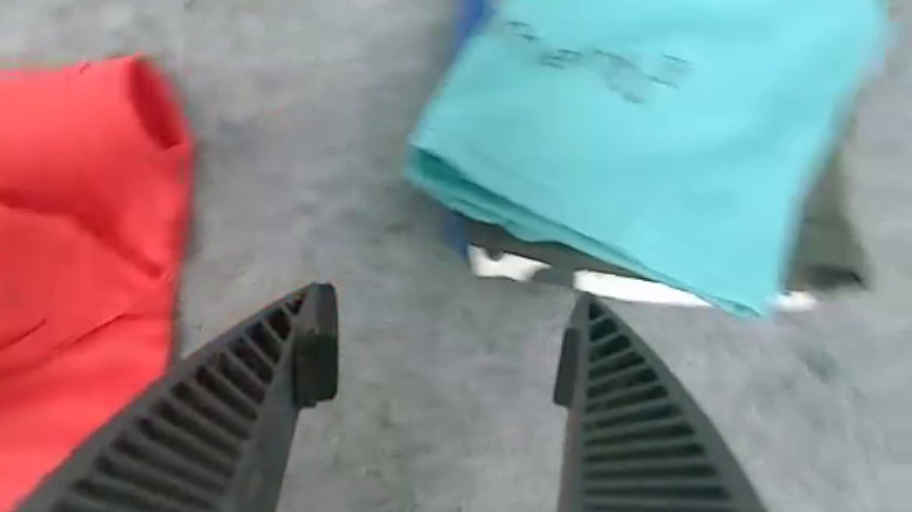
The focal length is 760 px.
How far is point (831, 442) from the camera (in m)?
0.328
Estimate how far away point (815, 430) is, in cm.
32.8
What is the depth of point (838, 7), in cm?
29.9
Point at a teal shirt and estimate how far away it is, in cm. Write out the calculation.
Pixel: (644, 112)
Edges: (497, 11), (827, 153)
Apparent span = sqrt((827 - 497)**2 + (153 - 11)**2) = 359 px
Actual span ~ 13.3 cm
Depth = focal length * actual span / apparent span = 760 * 13.3 / 359 = 28.2 cm
